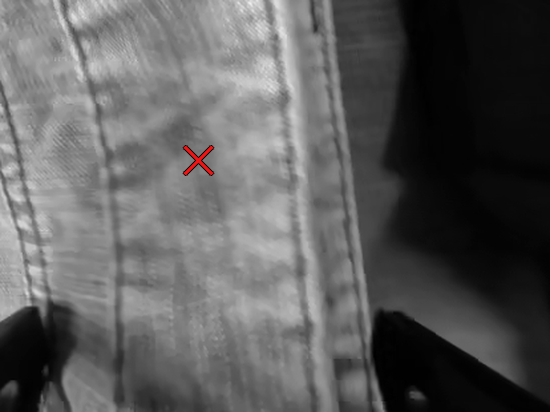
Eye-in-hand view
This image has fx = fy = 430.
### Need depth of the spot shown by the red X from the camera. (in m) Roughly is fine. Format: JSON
{"answer_m": 0.09}

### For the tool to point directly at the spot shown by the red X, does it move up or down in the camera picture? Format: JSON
{"answer": "up"}

